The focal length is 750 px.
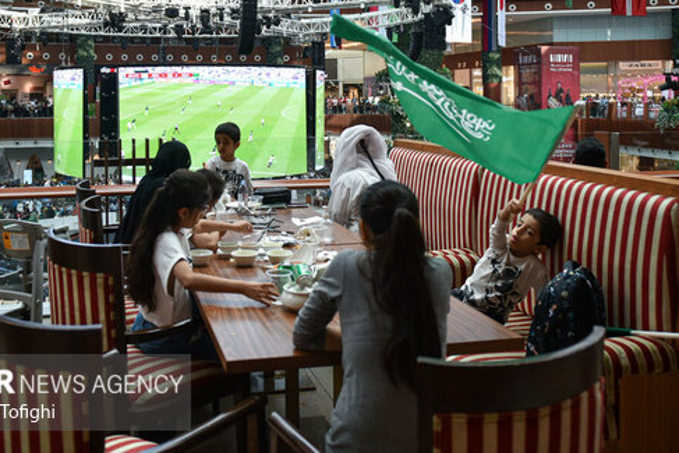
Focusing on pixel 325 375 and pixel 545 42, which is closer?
pixel 325 375

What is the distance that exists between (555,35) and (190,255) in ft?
77.7

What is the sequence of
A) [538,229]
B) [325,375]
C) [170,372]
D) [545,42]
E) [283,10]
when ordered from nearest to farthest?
[170,372], [538,229], [325,375], [283,10], [545,42]

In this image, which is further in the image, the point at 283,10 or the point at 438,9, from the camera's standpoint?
the point at 283,10

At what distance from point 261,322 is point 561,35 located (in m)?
24.4

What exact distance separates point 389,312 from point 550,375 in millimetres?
518

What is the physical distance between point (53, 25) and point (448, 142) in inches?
808

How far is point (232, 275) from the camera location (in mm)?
3095

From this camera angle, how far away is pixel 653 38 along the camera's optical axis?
24.6 meters

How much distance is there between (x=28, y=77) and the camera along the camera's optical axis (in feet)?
93.5

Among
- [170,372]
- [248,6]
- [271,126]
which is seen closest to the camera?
[170,372]

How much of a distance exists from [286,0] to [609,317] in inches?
652

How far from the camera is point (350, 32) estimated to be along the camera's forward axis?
302 centimetres

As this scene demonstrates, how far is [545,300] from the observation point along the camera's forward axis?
8.79ft

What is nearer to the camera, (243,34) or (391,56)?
(391,56)

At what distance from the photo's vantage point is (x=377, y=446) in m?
1.79

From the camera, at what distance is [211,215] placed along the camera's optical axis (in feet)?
15.0

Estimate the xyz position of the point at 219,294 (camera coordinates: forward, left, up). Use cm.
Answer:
(278, 45, -25)

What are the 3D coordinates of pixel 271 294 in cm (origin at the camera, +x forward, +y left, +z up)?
(261, 24, -24)

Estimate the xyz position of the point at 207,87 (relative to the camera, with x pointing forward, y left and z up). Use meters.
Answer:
(10.24, 1.82, 1.92)

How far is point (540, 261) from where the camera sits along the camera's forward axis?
3301mm

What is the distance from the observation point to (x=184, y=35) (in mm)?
22357

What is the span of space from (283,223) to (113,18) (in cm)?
1452
